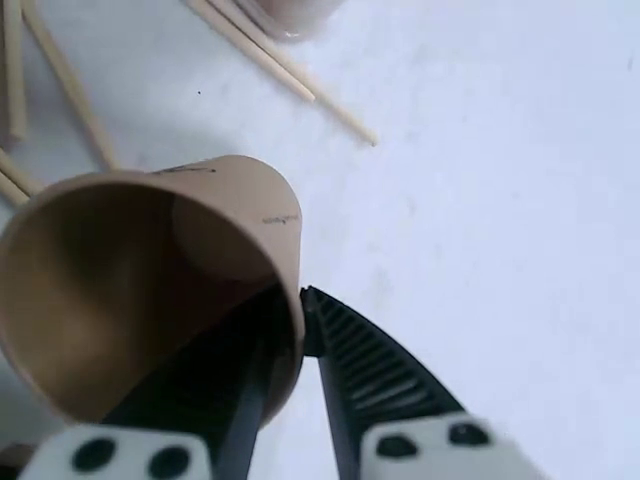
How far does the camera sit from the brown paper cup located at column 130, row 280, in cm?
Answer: Around 15.4 cm.
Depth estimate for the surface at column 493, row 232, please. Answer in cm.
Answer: Around 25.0 cm.
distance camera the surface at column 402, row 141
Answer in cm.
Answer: Around 23.0 cm.
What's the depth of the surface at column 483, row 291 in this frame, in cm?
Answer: Around 24.8 cm.
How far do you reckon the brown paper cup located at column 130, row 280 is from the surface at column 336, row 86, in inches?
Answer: Around 5.1 in.
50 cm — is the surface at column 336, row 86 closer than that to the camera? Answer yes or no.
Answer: Yes.
